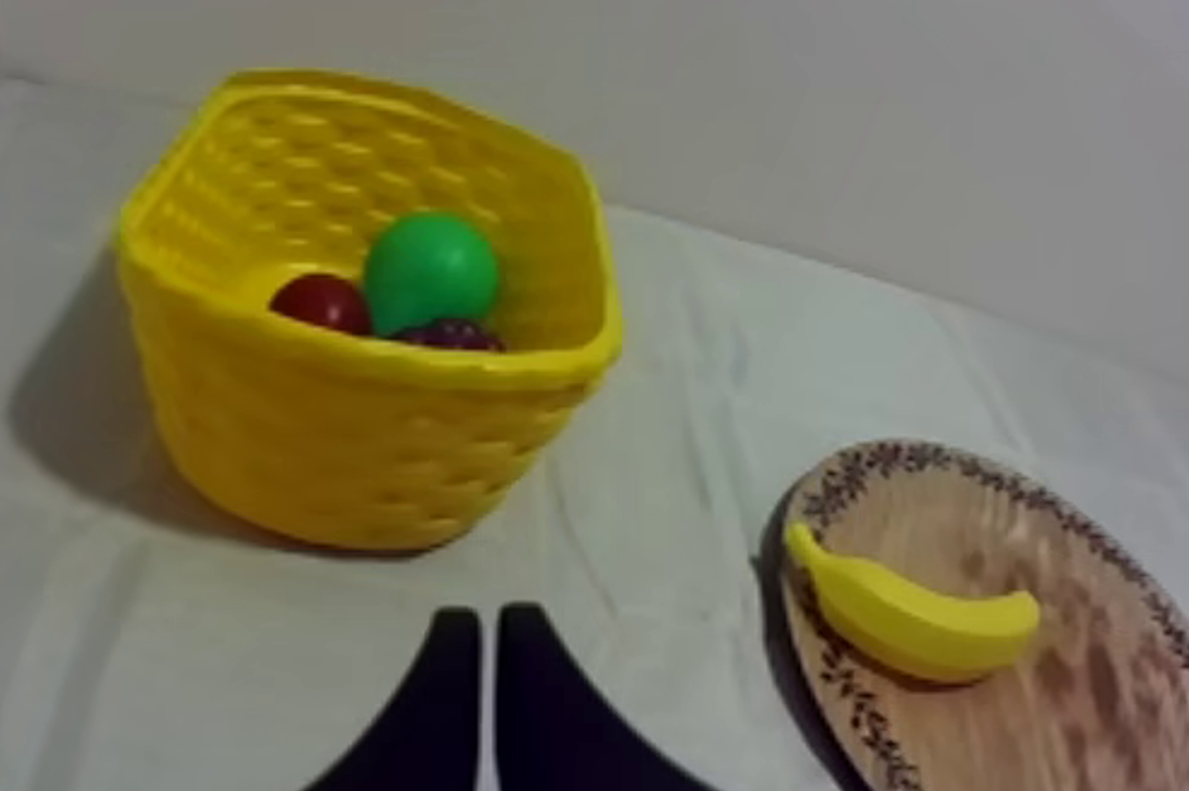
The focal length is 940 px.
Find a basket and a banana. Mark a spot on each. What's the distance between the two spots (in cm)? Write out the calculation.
Basket: pixel (355, 440), depth ≈ 30.3 cm
Banana: pixel (910, 613), depth ≈ 34.8 cm
Gap across the image ≈ 23.3 cm
Depth gap = 34.8 - 30.3 = 4.5 cm
Total distance = √(gap across the image² + depth gap²) = √(23.3² + 4.5²) = 23.7 cm
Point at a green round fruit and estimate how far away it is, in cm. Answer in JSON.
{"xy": [430, 271], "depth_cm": 42.5}
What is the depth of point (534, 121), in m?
0.654
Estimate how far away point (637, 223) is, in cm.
66.8
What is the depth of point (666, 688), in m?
0.338
